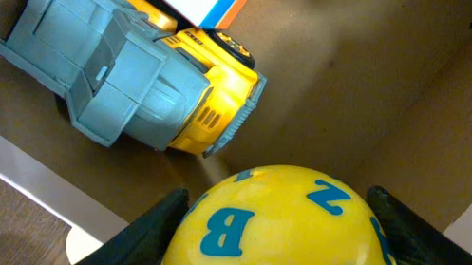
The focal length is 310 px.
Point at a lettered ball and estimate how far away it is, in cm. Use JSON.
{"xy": [281, 216], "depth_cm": 6.9}
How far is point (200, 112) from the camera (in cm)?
14.3
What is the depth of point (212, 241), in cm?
6.7
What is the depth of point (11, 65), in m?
0.132
